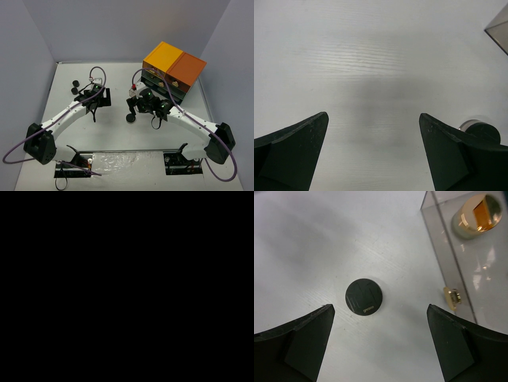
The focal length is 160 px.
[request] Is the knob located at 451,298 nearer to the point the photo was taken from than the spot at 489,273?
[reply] Yes.
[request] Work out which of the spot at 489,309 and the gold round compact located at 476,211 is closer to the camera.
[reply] gold round compact located at 476,211
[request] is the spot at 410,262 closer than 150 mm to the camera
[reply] No.
